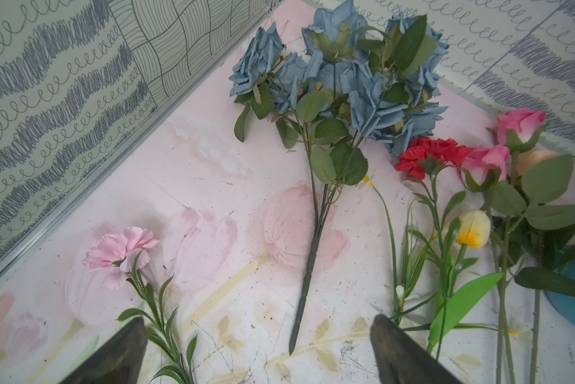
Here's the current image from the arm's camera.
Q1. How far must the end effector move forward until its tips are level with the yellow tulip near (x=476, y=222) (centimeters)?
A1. 16.8 centimeters

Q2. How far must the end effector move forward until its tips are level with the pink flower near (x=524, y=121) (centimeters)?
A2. 26.0 centimeters

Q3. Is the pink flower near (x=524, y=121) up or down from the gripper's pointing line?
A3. Up

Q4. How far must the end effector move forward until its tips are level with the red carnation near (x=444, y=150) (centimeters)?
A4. 20.7 centimeters

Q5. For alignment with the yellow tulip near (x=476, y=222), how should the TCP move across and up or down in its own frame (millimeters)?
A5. Right: 258 millimeters / down: 58 millimeters

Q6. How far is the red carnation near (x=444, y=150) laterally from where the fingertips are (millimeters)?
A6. Right: 223 millimeters

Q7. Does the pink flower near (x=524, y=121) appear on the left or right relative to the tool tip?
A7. Right

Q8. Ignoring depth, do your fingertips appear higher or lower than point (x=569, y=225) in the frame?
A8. Lower

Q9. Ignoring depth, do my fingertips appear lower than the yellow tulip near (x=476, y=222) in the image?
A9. Yes

